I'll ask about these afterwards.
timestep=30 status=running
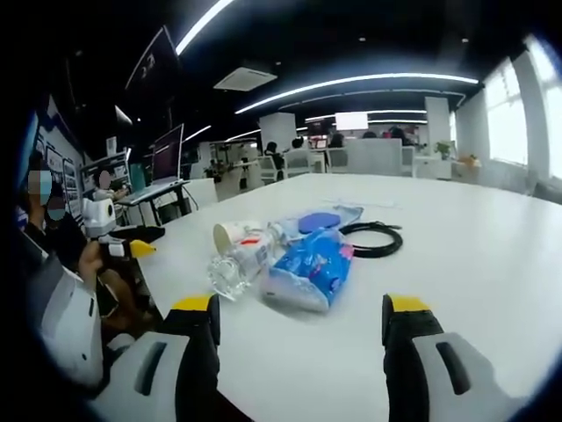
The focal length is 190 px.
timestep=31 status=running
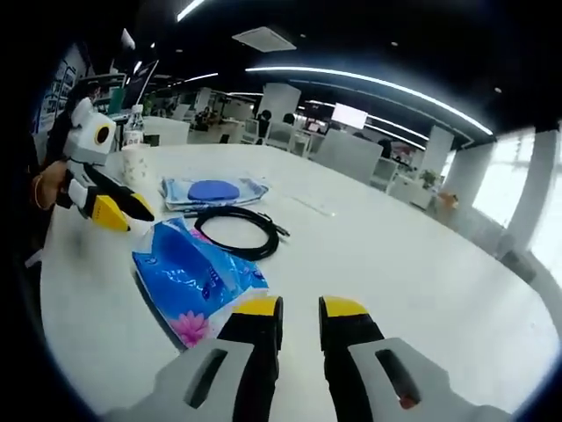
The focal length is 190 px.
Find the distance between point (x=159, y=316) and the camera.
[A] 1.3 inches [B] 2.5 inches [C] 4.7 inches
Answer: C
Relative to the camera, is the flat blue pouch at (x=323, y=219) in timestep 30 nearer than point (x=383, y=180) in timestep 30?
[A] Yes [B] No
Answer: A
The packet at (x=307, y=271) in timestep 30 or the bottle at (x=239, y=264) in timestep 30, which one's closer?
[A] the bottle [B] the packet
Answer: B
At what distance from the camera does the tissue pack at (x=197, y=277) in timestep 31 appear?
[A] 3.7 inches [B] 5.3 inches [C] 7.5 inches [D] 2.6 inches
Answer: B
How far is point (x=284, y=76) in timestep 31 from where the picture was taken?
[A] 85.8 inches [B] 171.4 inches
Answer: B
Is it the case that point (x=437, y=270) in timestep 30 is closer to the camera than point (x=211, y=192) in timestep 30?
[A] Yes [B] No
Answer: A
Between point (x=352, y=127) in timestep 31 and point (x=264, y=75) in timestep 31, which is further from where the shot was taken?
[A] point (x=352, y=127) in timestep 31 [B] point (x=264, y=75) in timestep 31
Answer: B
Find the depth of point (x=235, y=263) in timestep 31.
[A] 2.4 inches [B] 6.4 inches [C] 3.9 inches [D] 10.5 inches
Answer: B
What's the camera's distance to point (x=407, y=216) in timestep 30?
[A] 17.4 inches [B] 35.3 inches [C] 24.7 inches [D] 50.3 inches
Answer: A
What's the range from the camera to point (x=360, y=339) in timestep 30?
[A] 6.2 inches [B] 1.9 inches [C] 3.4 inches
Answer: A
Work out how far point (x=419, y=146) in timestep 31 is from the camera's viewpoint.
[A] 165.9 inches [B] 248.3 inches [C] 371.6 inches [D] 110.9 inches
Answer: A
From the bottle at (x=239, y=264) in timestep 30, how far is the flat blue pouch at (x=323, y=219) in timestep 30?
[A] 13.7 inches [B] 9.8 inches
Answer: B
